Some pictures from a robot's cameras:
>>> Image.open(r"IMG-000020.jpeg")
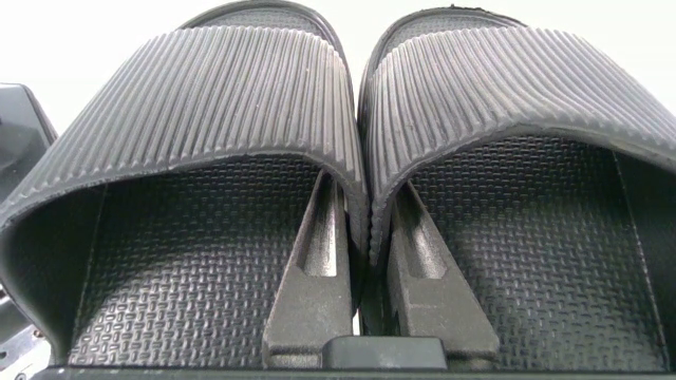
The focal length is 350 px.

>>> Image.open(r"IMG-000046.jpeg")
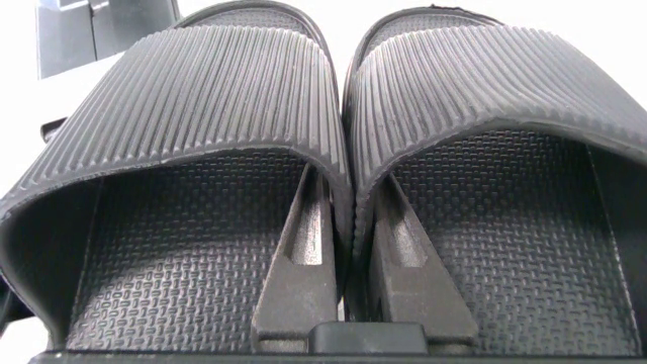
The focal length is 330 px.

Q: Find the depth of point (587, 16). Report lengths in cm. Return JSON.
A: {"value_cm": 32.5}
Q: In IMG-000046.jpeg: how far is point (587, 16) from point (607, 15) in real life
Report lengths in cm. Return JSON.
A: {"value_cm": 1.5}
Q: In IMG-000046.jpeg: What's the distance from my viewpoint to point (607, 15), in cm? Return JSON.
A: {"value_cm": 31.9}
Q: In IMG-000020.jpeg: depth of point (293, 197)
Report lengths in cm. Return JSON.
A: {"value_cm": 11.3}
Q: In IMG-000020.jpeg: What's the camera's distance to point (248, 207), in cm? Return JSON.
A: {"value_cm": 11.0}
